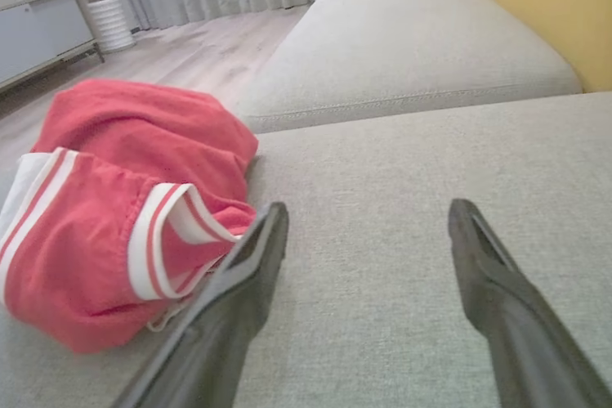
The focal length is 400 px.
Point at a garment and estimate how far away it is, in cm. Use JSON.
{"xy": [127, 215], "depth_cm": 19.6}
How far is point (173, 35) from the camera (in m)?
3.275
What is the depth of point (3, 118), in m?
2.023
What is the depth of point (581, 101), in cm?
41.9
